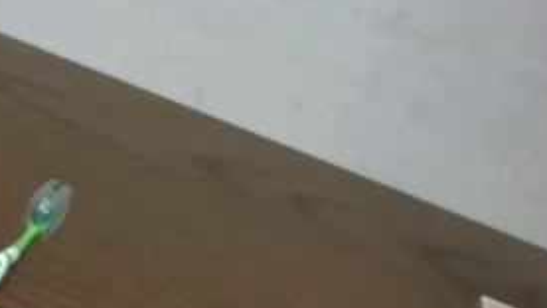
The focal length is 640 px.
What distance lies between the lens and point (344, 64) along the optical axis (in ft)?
1.960

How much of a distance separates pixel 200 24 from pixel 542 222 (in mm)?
370

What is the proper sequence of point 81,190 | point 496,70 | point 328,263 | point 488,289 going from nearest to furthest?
1. point 81,190
2. point 328,263
3. point 488,289
4. point 496,70

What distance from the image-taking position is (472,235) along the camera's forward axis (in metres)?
0.626

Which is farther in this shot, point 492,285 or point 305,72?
point 305,72

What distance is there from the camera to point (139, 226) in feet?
1.393

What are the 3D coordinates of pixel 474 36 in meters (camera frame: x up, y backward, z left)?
(0.098, -0.581, -0.165)

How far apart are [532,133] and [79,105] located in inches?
15.74

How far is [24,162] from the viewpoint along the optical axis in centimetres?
43.5

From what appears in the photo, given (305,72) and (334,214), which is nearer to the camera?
(334,214)

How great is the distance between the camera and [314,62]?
59.8 cm

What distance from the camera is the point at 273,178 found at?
56.7 centimetres

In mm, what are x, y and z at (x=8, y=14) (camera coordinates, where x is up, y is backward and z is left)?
(136, -596, 256)

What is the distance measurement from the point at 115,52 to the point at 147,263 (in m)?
0.278

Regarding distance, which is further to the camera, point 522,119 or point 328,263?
point 522,119

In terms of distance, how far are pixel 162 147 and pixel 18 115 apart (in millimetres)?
122

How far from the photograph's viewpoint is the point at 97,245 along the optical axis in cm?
38.9

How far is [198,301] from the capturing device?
1.262ft

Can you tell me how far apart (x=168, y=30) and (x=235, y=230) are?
0.721ft

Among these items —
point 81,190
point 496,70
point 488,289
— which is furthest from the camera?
point 496,70

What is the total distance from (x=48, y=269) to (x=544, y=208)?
477 mm

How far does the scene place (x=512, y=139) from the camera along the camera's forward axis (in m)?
0.617

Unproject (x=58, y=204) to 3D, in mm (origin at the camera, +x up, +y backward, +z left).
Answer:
(-31, -382, 134)
